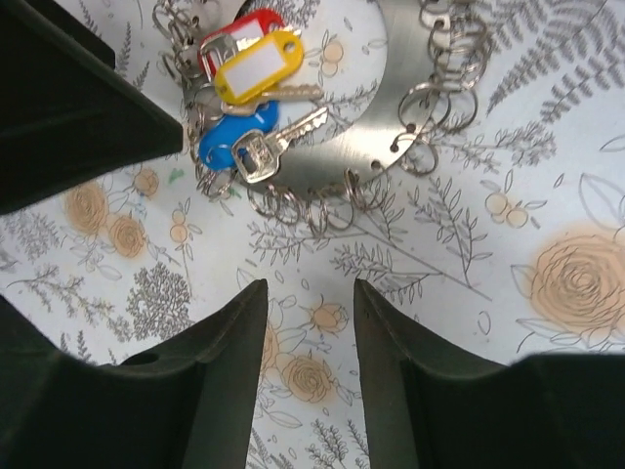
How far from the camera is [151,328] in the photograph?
0.821 feet

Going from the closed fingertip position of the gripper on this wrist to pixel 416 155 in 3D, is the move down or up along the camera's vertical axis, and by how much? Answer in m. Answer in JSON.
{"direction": "up", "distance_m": 0.058}

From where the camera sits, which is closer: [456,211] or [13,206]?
[13,206]

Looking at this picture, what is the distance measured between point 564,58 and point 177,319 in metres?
0.241

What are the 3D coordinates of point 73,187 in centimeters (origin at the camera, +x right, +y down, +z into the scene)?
(-8.1, -1.8, 12.9)

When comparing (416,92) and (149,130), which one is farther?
(416,92)

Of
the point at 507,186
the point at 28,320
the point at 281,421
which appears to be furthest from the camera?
the point at 28,320

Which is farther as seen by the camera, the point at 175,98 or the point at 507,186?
the point at 175,98

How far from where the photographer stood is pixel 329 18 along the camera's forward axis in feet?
0.606

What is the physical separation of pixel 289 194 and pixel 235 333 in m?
0.121

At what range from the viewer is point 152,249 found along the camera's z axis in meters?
0.242

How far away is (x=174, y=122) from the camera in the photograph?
0.149 meters

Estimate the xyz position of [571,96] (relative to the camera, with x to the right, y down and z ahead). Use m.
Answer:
(0.105, -0.058, 0.153)

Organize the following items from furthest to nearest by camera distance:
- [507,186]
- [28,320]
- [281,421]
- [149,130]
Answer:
1. [28,320]
2. [281,421]
3. [507,186]
4. [149,130]

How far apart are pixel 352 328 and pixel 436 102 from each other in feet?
0.383

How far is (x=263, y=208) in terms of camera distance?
210mm

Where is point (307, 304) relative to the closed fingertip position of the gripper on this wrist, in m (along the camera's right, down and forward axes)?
(-0.002, 0.016, 0.058)

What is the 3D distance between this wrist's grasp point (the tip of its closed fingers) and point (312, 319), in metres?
0.063

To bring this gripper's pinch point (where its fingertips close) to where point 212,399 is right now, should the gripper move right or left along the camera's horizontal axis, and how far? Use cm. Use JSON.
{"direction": "left", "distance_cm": 1.7}

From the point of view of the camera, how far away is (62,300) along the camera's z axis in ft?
0.917

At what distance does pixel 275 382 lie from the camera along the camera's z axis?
0.722 feet

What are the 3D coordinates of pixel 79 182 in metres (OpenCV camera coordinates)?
(-0.080, -0.019, 0.130)

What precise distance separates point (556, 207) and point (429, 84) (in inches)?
2.99

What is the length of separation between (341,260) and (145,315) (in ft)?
0.464

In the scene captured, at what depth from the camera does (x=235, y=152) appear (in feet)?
0.639

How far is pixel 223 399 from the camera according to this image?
7.7 centimetres

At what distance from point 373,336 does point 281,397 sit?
14.4cm
